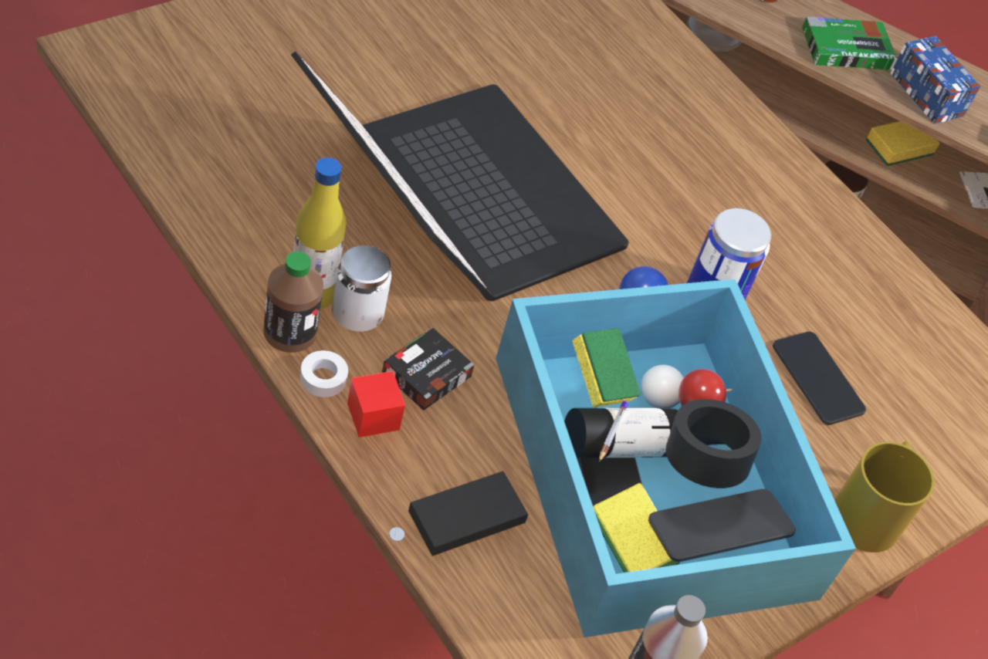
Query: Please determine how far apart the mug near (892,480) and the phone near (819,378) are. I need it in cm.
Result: Approximately 19cm
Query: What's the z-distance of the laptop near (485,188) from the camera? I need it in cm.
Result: Approximately 213cm
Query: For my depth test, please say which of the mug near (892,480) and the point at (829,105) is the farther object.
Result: The point at (829,105)
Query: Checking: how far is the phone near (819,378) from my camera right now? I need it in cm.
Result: Approximately 203cm
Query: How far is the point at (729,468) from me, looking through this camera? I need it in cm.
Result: Approximately 177cm
